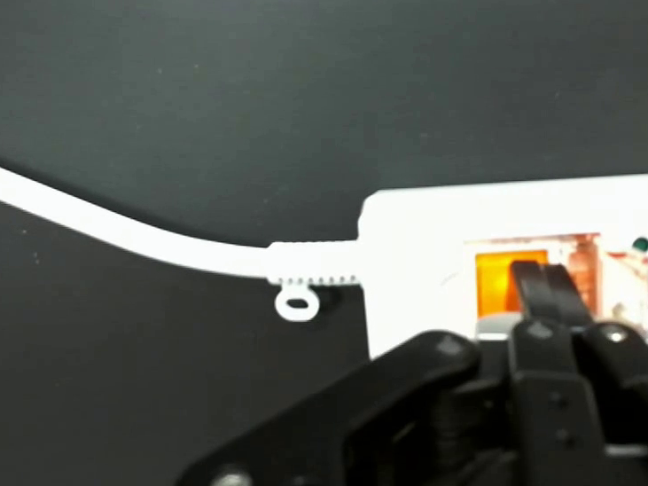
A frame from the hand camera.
Which is nearer to the camera, would you say: the point at (x=514, y=222) or the point at (x=457, y=191)?
point at (x=514, y=222)
Where along the depth axis is the point at (x=214, y=84), counting from the camera? Report lengths in centimetres.
20.4
Distance of the point at (x=357, y=185) from the lens? Report lengths in centimetres.
20.4
Need to know how much deeper the point at (x=452, y=42) is than the point at (x=603, y=222). Report lengths in centimetres.
2.6
Estimate the camera's range to the point at (x=121, y=446). Report lengths in centimetres.
23.9
Roughly how far is the point at (x=514, y=222) from the point at (x=603, y=222) in the actual scene? Report lengths in centimetres.
2.4
